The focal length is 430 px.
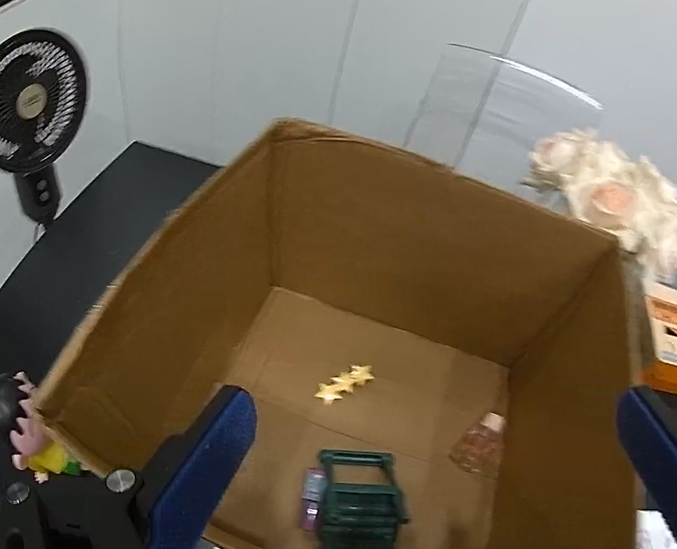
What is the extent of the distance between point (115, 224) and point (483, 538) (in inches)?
21.07

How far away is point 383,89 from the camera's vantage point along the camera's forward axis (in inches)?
43.70

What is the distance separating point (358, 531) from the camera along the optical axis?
28.7cm

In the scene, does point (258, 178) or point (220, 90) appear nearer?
point (258, 178)

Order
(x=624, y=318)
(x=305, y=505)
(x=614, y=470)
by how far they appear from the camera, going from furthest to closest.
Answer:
(x=305, y=505)
(x=624, y=318)
(x=614, y=470)

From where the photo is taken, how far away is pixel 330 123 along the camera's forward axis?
4.055 feet

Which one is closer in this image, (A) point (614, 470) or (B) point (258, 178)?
(A) point (614, 470)

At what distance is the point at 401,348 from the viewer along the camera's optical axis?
0.425 m

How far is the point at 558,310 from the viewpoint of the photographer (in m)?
0.335

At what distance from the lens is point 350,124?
1221 millimetres

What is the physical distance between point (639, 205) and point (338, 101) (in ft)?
3.300

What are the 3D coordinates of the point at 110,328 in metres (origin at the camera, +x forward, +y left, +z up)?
(0.205, 0.123, -0.028)

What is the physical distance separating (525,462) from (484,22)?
3.288ft

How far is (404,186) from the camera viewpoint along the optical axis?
310 mm

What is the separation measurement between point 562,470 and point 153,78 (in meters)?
1.510

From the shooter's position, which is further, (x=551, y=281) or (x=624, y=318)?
(x=551, y=281)

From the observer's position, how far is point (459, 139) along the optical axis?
45.54 inches

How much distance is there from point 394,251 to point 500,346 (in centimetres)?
14.8

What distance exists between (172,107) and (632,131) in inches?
57.35

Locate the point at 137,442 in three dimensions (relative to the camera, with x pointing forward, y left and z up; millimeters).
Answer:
(262, 146, -114)

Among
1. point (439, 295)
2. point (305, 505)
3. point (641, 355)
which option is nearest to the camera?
point (305, 505)

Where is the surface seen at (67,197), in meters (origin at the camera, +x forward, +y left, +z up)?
(1.616, 1.224, 0.315)

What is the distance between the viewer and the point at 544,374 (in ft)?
1.071
